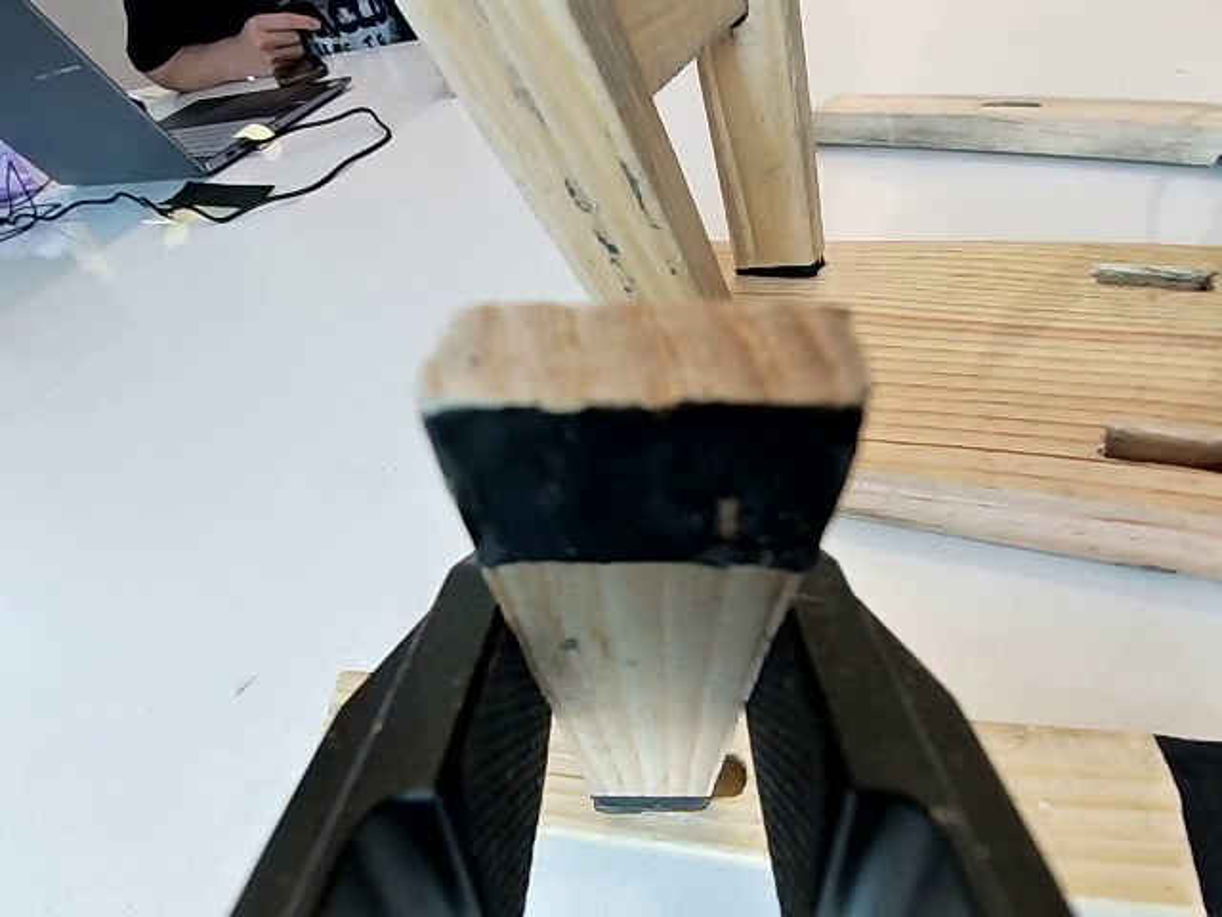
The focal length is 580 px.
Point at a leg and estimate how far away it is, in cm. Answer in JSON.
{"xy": [753, 75], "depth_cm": 21.0}
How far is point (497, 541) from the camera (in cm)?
5.3
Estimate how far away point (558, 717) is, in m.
0.081
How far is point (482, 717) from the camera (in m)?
0.060
